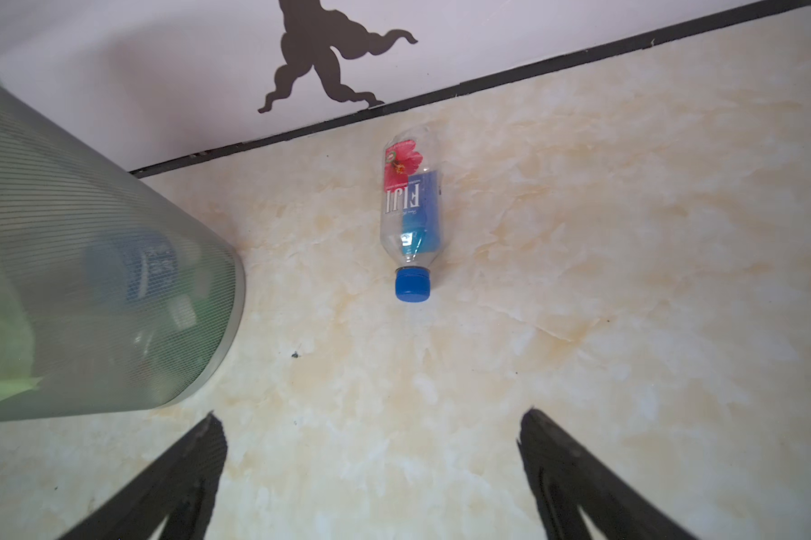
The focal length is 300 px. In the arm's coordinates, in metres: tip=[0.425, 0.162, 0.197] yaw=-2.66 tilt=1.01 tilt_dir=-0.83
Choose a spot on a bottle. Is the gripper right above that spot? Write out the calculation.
Bottle: at (412, 174)
Spot straight below the gripper: (453, 427)
Gap right in the image: about -0.002 m
Gap up in the image: about 0.194 m
Image right, in the arm's axes = (cos(yaw), sin(yaw)) = (cos(-2.66), sin(-2.66)) = (-0.886, -0.463)
Image up, in the arm's axes = (-sin(yaw), cos(yaw)) = (0.463, -0.886)
Move = gap right * image right + gap up * image up = -0.002 * (-0.886, -0.463) + 0.194 * (0.463, -0.886) = (0.092, -0.171) m
Goal = tip + move = (0.425, 0.162) + (0.092, -0.171) = (0.517, -0.009) m
Length of the move = sqrt(0.092^2 + (-0.171)^2) = 0.194 m
Lined up (within 0.02 m)? 0.194 >= 0.02, so no
